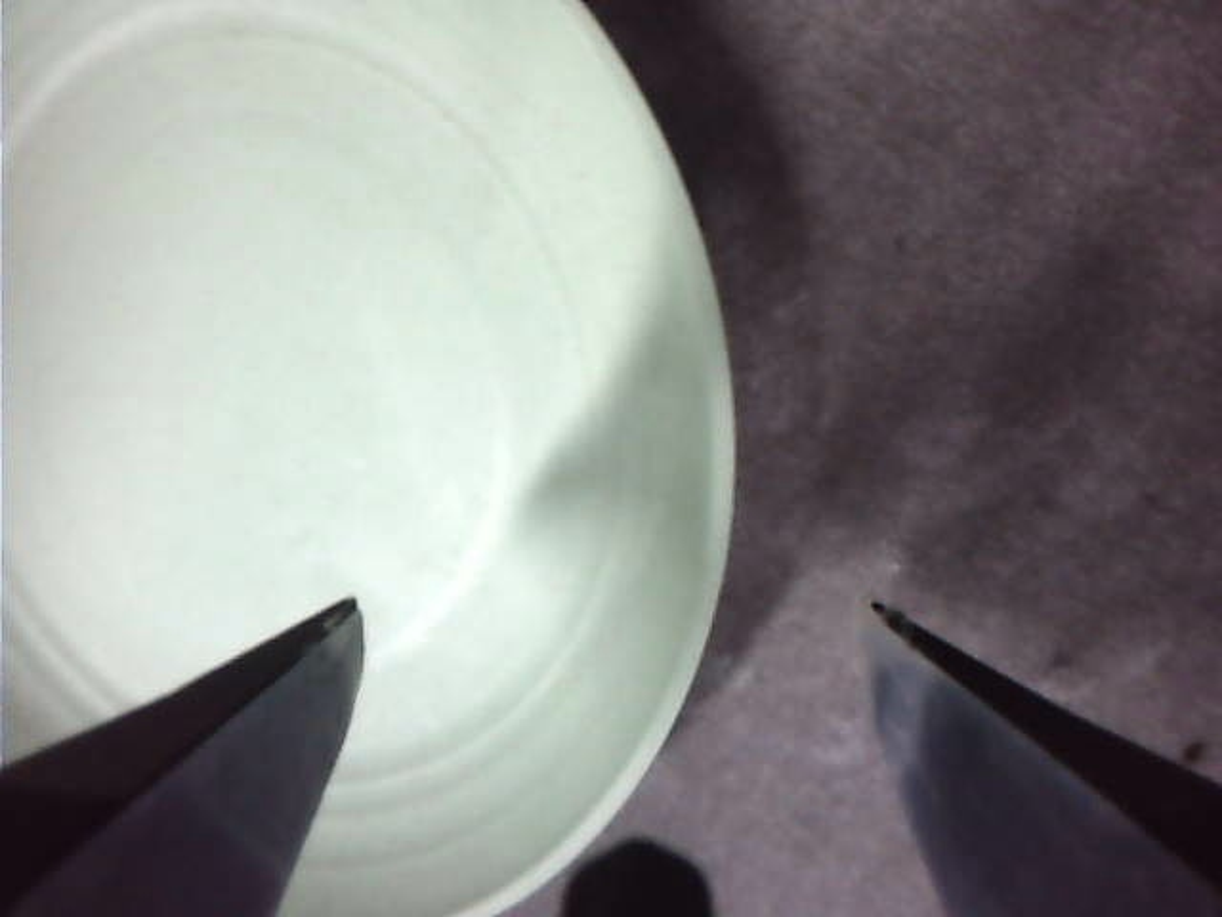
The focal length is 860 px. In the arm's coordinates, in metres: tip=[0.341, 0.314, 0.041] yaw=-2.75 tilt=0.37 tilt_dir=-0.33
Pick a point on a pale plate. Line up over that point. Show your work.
Pale plate: pixel (363, 323)
Spot straight below the gripper: (642, 602)
Gap right in the picture ≈ -0.058 m
Gap up in the picture ≈ 0.047 m
Picture right, in the arm's axes = (cos(yaw), sin(yaw)) = (cos(-2.75), sin(-2.75)) = (-0.924, -0.382)
Picture up, in the arm's axes = (-sin(yaw), cos(yaw)) = (0.382, -0.924)
Move = gap right * picture right + gap up * picture up = -0.058 * (-0.924, -0.382) + 0.047 * (0.382, -0.924) = (0.072, -0.021) m
New position = tip + move = (0.341, 0.314) + (0.072, -0.021) = (0.413, 0.293) m
Length of the move = sqrt(0.072^2 + (-0.021)^2) = 0.075 m
Lined up to begin with (within 0.02 m)? 0.075 >= 0.02, so no
